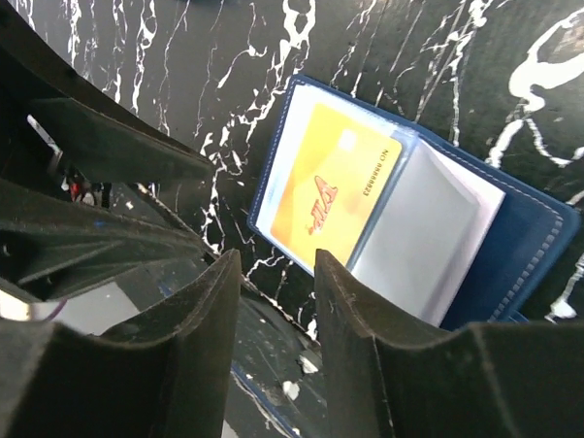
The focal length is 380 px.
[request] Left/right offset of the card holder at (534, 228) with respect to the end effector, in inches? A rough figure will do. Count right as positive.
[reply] 4
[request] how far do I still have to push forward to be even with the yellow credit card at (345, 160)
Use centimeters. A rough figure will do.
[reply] 6
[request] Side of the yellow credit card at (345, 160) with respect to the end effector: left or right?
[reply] right
